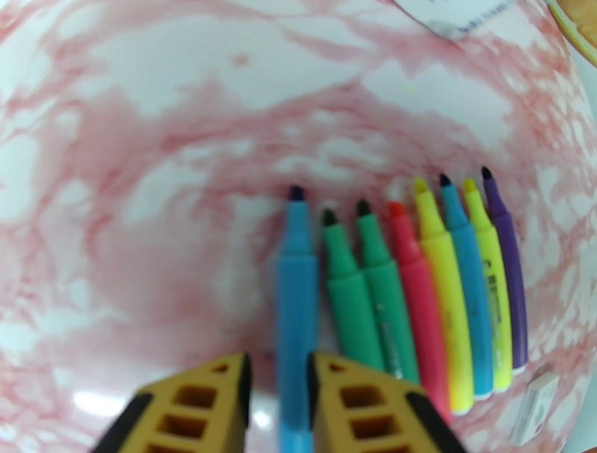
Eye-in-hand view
Input: Find the depth of the end blue marker located at (x=297, y=298). I need it in cm.
Output: 10.6 centimetres
